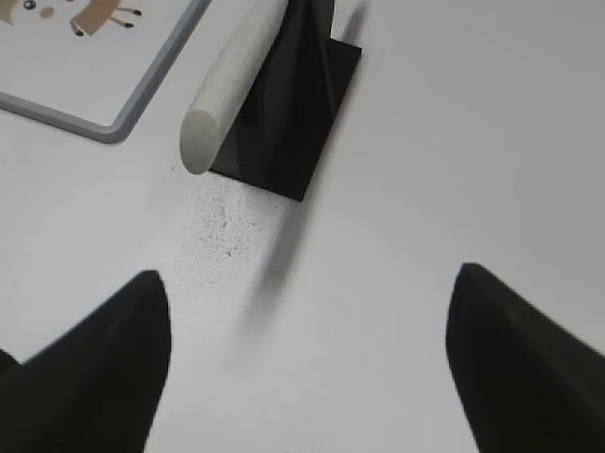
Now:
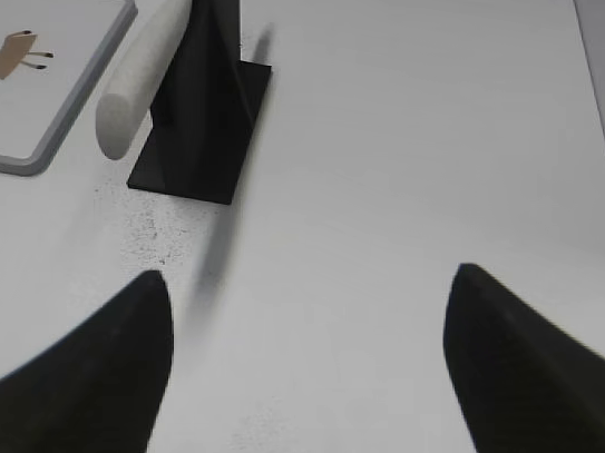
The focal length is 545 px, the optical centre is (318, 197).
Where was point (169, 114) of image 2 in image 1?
[254, 111]
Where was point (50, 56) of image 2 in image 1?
[138, 13]
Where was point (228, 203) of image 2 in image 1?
[300, 199]
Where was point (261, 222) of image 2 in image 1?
[331, 223]
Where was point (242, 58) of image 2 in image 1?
[332, 35]
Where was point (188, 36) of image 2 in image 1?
[283, 33]
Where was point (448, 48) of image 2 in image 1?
[560, 43]
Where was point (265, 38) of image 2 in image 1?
[359, 13]
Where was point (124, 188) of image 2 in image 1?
hidden
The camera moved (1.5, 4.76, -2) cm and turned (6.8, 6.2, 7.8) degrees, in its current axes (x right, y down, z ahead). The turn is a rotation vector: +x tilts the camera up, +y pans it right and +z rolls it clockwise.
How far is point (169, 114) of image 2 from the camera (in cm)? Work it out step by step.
Same point in image 1: (254, 111)
Lens distortion: small
Without the rotation = (254, 111) rotated by (-6.8, -6.2, -7.8) degrees = (187, 189)
Parallax in y = 189 - 114 = 75 px
Pixels from centre = 189 - 197 = -8 px
Depth = (focal length * move down - pixels from centre * move ahead) / parallax = (545 * 4.76 - (-8) * (-2)) / 75 = (2594.2 - 16) / 75 = 2578.2 / 75 = 34.4 cm
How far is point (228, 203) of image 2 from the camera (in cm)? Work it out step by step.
Same point in image 1: (300, 199)
Lens distortion: small
Without the rotation = (300, 199) rotated by (-6.8, -6.2, -7.8) degrees = (245, 271)
Parallax in y = 271 - 203 = 68 px
Pixels from centre = 271 - 197 = 74 px
Depth = (focal length * move down - pixels from centre * move ahead) / parallax = (545 * 4.76 - 74 * (-2)) / 68 = (2594.2 - (-148)) / 68 = 2742.2 / 68 = 40.3 cm
